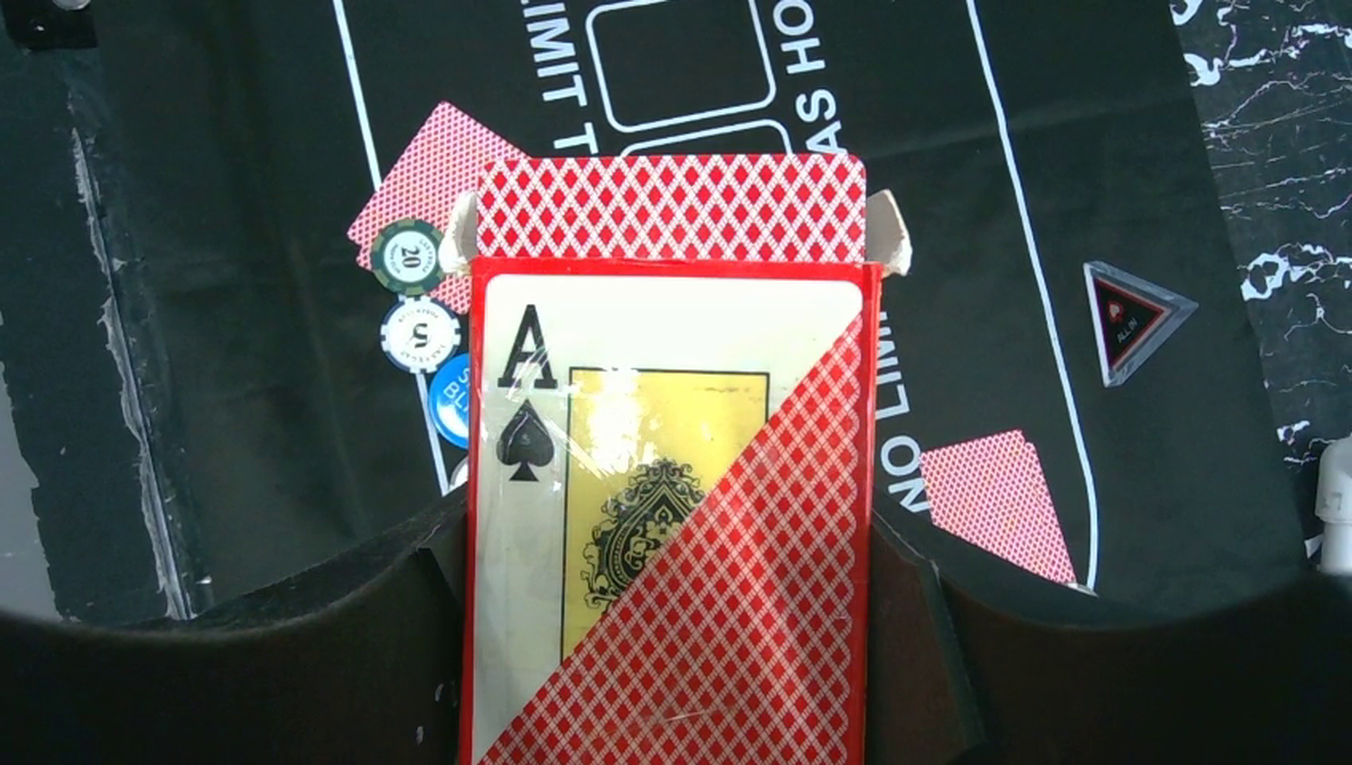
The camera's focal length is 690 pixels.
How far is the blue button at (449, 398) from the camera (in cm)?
34.5
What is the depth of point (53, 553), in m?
0.332
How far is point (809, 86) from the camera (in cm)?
38.2
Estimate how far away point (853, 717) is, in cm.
10.4
